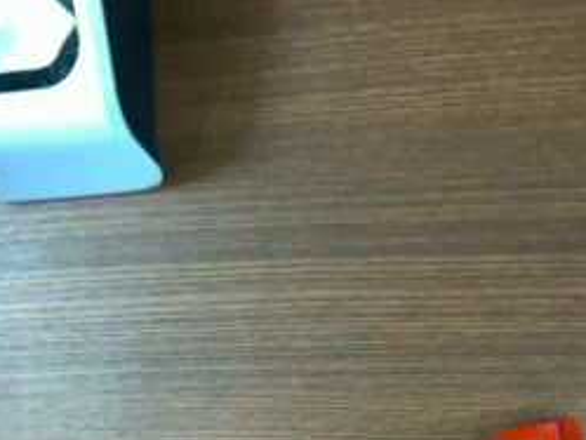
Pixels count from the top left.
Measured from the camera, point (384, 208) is 297 millimeters away.
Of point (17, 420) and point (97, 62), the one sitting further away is point (17, 420).
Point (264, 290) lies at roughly 302 millimeters from the camera.
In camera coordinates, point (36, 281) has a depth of 324 millimeters.
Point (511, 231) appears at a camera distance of 284 millimeters.
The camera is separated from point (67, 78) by 263 millimeters.
